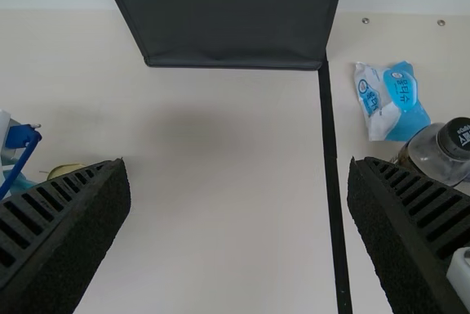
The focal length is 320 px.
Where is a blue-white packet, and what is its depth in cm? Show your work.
Location: (391, 102)
Opposite edges: (361, 107), (418, 91)
Apparent size = sqrt((418 - 361)^2 + (107 - 91)^2) = 59 px
Actual size ≈ 8.1 cm
Depth = focal length * actual size / apparent size = 320 * 8.1 / 59 = 43.9 cm
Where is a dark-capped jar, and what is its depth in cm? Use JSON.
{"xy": [445, 151], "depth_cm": 31.6}
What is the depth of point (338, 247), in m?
0.42
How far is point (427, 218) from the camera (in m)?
0.08
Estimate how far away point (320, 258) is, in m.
0.41
